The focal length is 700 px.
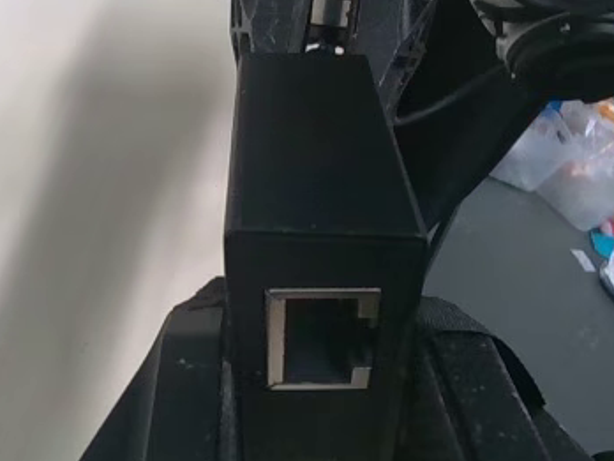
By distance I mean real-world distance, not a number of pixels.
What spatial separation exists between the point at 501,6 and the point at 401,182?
0.262m

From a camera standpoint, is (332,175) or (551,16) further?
(551,16)

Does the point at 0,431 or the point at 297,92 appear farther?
the point at 0,431

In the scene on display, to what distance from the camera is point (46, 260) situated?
21.2cm

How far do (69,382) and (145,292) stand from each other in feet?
0.153

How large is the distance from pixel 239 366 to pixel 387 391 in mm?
16

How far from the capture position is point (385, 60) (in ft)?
0.414

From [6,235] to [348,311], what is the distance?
0.169 metres

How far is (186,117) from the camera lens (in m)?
0.314

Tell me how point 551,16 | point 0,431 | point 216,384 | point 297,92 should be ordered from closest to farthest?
point 216,384, point 297,92, point 0,431, point 551,16

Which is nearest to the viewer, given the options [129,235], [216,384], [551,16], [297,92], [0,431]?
[216,384]

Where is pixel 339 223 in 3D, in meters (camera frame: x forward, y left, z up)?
(0.070, -0.003, 0.001)

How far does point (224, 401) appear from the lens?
0.226ft

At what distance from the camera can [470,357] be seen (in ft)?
0.246

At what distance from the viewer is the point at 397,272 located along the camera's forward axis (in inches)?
2.80

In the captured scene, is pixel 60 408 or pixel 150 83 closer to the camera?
pixel 60 408

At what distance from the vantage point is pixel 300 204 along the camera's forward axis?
7.3cm

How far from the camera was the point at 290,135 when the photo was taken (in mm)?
84

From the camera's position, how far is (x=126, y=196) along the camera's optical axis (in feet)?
0.832

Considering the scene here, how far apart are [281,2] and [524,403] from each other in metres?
0.088

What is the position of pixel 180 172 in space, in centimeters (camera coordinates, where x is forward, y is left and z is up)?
(28.2, 5.2, 2.4)

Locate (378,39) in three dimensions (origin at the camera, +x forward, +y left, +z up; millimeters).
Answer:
(128, -13, 35)

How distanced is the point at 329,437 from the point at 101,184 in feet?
0.631
